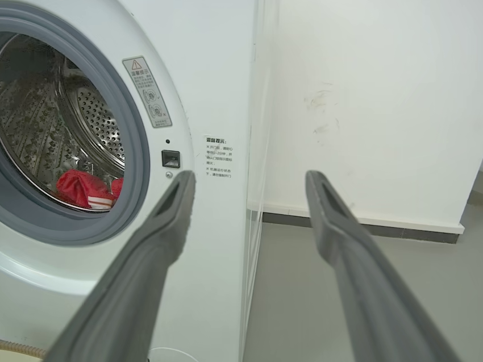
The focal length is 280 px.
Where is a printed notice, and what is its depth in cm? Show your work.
Pixel: (220, 165)
Opposite edges: (219, 137), (219, 178)
Span in the image = 178 - 137 = 41 px
Actual span ≈ 4.8 cm
Distance = focal length · actual span / span in the image = 280 · 4.8 / 41 = 32.8 cm
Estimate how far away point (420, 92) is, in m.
0.811
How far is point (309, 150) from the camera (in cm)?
93.4
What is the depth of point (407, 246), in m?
0.948
